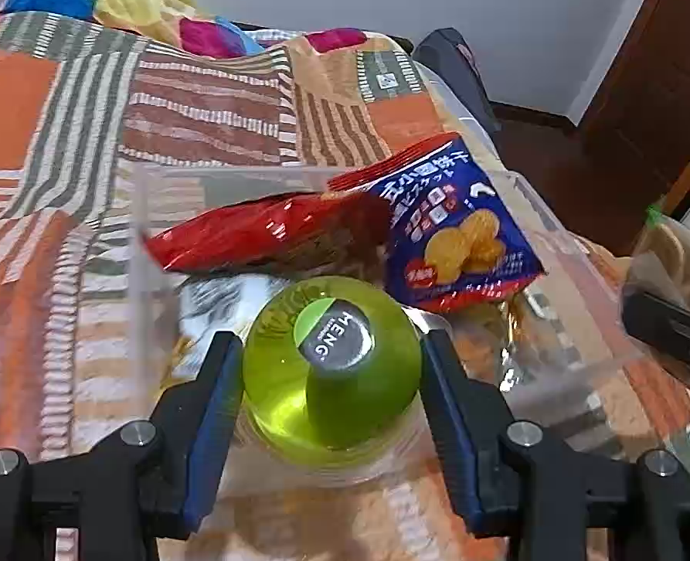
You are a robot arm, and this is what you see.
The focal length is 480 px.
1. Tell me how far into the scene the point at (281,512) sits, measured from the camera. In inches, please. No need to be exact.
8 in
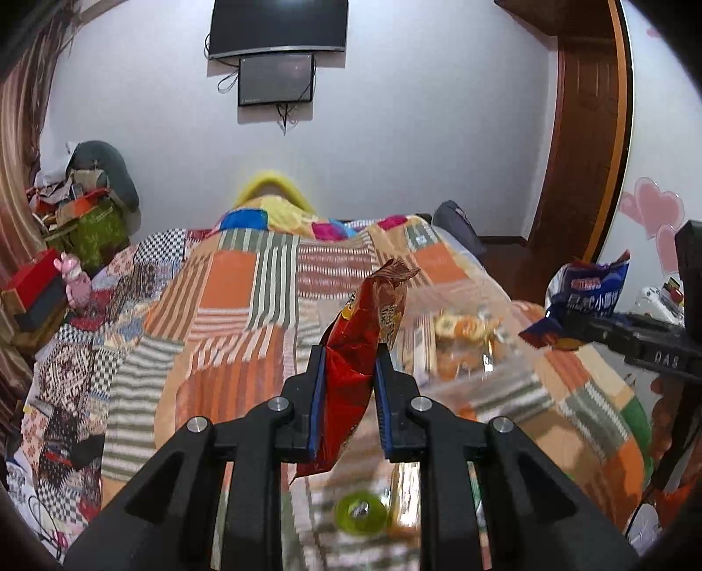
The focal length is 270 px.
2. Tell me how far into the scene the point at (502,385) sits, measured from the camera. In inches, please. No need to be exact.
11 in
